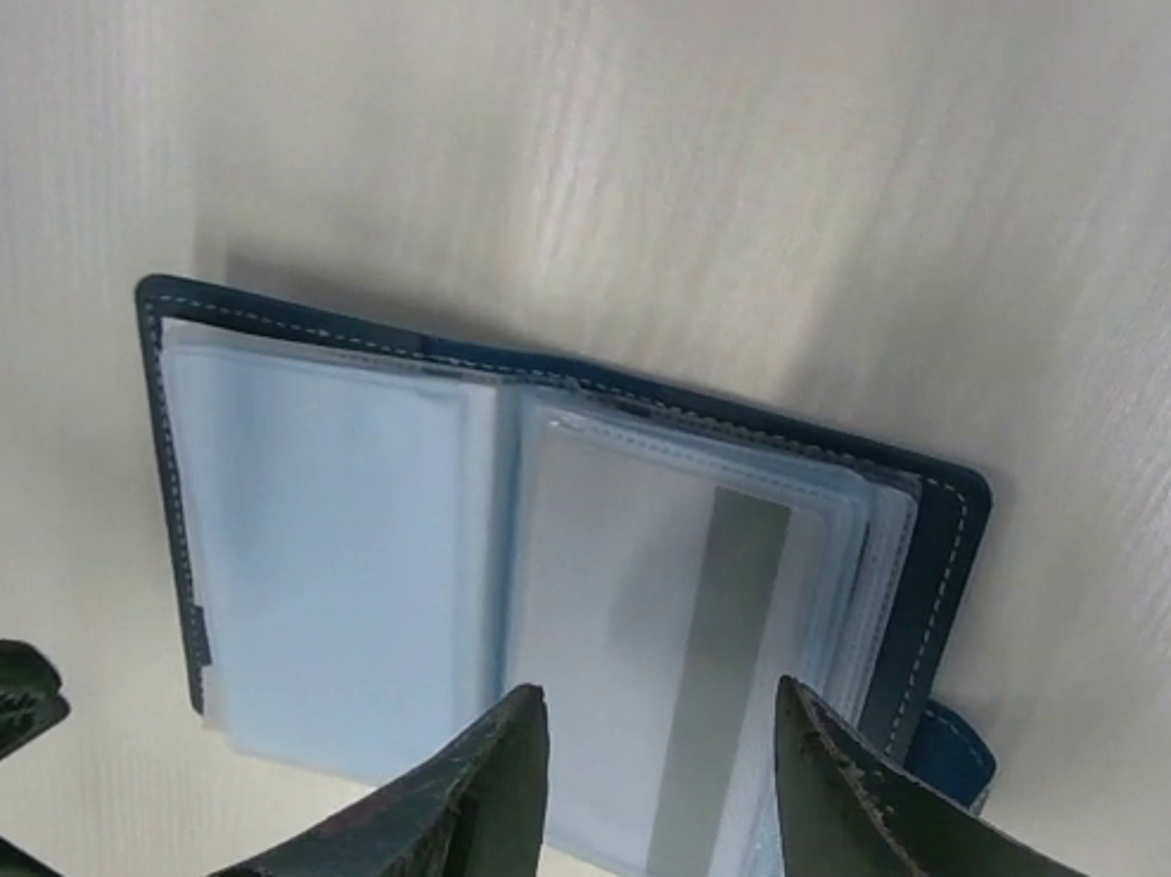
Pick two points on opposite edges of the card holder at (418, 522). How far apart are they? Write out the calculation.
Actual span ≈ 15.9 cm
Opposite edges: (163, 494), (919, 712)
Span in pixels = √((919 - 163)² + (712 - 494)²) = 787 px
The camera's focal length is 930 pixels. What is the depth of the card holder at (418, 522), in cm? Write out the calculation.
Depth = focal length × actual span / span in pixels = 930 × 15.9 / 787 = 18.8 cm
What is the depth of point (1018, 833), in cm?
16.8
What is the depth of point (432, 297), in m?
0.170
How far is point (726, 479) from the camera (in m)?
0.154
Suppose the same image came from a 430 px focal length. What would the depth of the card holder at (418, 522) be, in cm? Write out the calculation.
Depth = focal length × actual span / span in pixels = 430 × 15.9 / 787 = 8.7 cm
